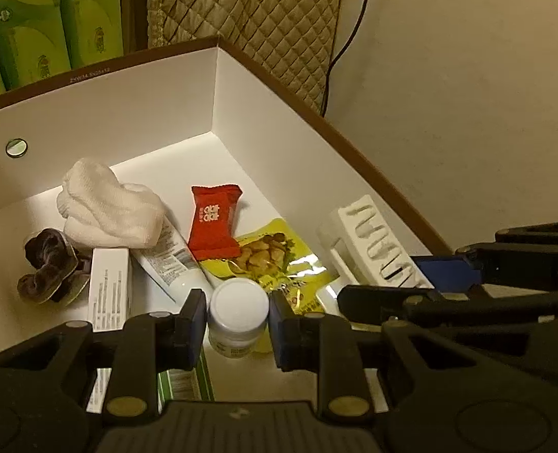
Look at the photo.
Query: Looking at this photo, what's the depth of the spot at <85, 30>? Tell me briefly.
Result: It's roughly 34.0 centimeters from the lens.
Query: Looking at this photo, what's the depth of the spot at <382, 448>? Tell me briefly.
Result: It's roughly 5.3 centimeters from the lens.
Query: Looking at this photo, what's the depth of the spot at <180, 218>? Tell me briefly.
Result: It's roughly 32.5 centimeters from the lens.
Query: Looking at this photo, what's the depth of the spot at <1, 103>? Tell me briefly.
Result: It's roughly 21.9 centimeters from the lens.
